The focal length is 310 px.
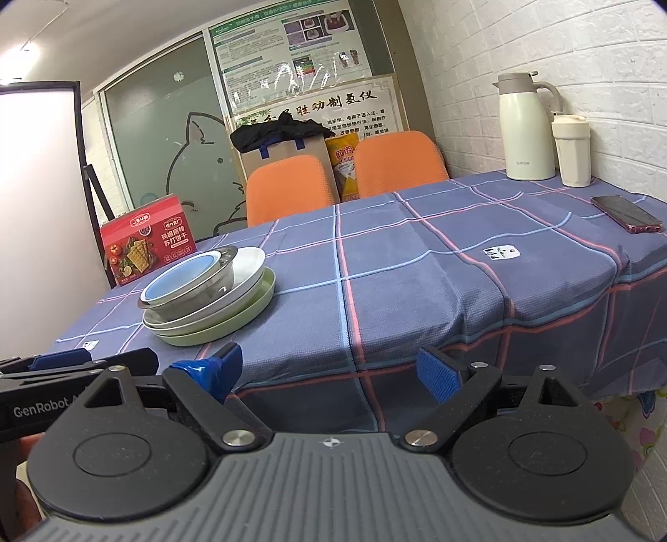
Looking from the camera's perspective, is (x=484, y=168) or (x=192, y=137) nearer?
(x=484, y=168)

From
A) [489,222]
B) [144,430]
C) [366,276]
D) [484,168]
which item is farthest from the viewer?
[484,168]

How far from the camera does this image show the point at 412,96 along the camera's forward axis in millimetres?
1426

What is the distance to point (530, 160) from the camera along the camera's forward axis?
1.803 ft

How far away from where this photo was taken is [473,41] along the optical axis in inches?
28.95

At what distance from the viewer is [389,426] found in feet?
0.902

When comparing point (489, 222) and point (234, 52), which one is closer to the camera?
point (489, 222)

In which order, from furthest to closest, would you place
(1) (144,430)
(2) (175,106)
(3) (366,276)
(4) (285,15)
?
(2) (175,106) → (4) (285,15) → (3) (366,276) → (1) (144,430)

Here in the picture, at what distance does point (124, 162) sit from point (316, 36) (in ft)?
4.622

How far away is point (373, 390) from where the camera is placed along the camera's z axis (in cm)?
26.0

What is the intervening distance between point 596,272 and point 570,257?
42 millimetres

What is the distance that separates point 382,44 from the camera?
1293 mm

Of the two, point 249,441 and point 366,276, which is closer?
point 249,441

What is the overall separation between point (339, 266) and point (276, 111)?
1.399 metres

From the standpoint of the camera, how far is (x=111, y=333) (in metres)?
0.390

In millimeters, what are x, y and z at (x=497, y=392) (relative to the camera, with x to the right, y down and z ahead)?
(48, 35, 79)

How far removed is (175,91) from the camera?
1.411m

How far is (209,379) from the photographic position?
9.9 centimetres

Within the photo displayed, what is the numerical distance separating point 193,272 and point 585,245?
49.0 cm

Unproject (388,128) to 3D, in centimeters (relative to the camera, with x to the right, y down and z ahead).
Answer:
(28.1, -77.4, 151.3)

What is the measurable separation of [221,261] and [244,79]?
1523 mm

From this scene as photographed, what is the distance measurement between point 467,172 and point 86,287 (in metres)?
1.521

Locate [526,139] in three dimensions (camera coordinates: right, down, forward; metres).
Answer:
(0.415, -0.292, 0.537)
